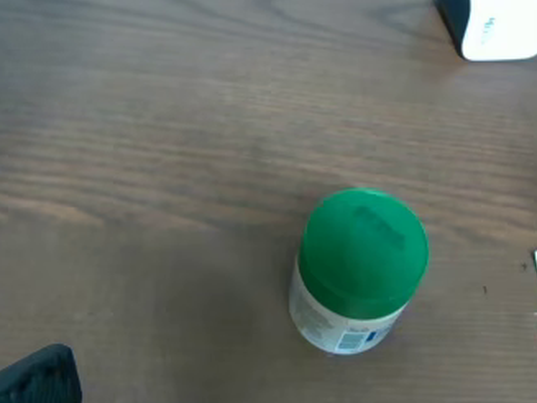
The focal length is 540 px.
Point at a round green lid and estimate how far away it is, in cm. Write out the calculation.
Pixel: (365, 244)
Endpoints: (334, 311), (391, 196)
Span in pixels = √((391 − 334)² + (311 − 196)²) = 128 px
Real span ≈ 6.8 cm
Depth = focal length × real span ÷ span in pixels = 540 × 6.8 ÷ 128 = 28.7 cm
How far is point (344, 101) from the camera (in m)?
0.45
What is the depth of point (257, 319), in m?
0.33
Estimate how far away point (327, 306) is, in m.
0.27
